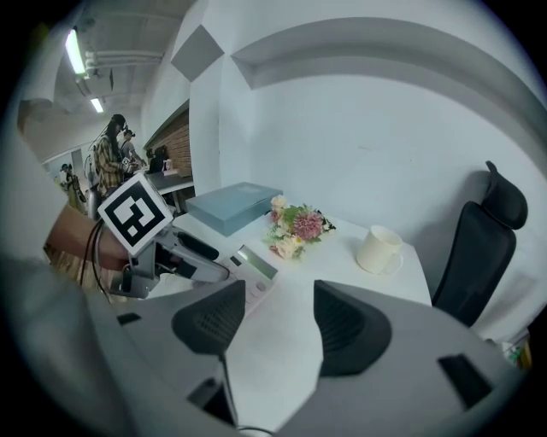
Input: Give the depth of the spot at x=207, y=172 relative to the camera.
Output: 0.678 meters from the camera.
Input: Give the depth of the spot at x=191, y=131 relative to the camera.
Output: 0.654 meters from the camera.
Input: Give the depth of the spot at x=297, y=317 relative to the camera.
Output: 0.180 meters from the camera.
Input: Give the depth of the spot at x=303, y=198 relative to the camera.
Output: 0.596 meters from the camera.
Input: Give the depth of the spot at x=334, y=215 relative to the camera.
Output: 0.538 meters from the camera.
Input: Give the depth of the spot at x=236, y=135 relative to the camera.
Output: 0.582 meters from the camera.
